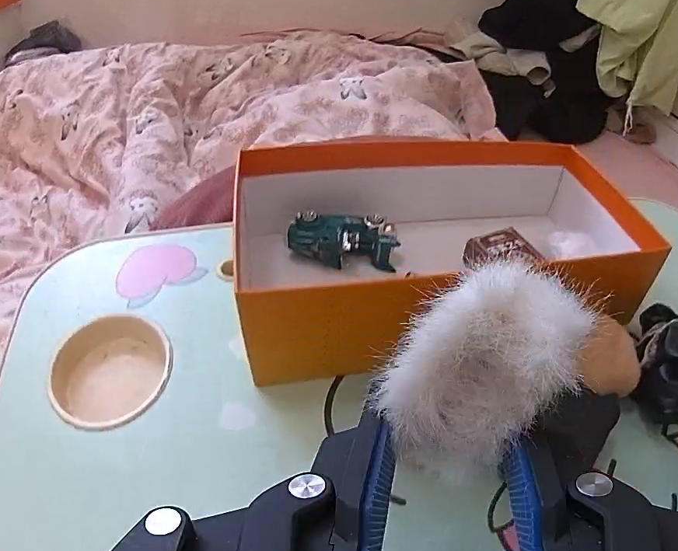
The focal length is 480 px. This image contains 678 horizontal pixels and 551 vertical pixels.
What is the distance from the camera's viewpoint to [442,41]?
4.294 ft

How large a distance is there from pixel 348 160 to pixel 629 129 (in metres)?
1.037

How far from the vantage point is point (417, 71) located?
0.824 metres

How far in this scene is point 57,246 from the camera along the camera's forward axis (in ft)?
1.949

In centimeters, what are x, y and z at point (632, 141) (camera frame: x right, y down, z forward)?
(75.7, -36.2, 104.4)

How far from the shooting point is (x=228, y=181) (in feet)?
1.345

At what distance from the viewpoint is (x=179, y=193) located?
0.607 m

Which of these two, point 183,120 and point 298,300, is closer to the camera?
point 298,300

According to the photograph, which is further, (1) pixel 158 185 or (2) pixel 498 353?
(1) pixel 158 185

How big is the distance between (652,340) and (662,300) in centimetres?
10.2

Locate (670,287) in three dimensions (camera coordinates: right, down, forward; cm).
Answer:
(25.3, 1.0, 30.2)

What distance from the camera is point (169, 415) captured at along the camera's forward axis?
224 millimetres

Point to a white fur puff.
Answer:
(487, 360)

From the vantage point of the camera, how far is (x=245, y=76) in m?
0.931

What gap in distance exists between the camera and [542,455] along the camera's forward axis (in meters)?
0.077

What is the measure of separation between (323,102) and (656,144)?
907 millimetres

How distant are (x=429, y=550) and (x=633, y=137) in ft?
4.026
